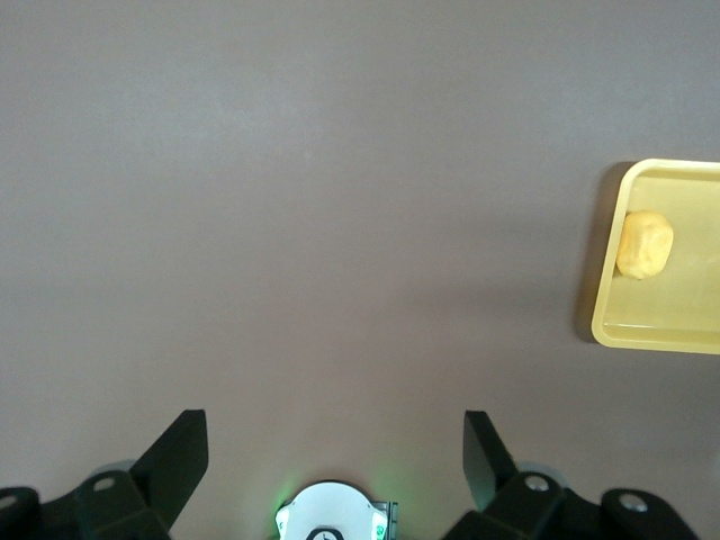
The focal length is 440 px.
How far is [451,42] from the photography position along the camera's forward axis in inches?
21.88

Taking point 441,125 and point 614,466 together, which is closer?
point 441,125

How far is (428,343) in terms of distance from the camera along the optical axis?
66.0 centimetres

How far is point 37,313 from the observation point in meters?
0.678

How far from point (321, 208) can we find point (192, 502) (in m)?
0.563

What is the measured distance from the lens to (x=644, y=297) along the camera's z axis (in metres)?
0.629

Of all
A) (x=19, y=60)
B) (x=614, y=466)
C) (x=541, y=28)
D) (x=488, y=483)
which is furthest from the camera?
(x=614, y=466)

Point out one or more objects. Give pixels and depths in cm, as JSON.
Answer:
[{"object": "tray", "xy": [676, 325], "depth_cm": 63.8}, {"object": "potato", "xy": [645, 243], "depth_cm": 56.6}]

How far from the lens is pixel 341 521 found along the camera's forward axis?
692 millimetres

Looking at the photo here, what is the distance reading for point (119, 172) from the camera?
61.7cm

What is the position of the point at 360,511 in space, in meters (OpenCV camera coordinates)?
(-0.004, 0.394, 0.722)

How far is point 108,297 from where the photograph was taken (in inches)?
26.21

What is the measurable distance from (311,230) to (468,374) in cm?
32.4

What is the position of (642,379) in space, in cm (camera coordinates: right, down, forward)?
(42.7, 16.0, 66.0)

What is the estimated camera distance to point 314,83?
1.890ft

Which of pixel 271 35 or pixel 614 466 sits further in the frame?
pixel 614 466

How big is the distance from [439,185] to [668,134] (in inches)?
12.12

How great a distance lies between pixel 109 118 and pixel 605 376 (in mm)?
814
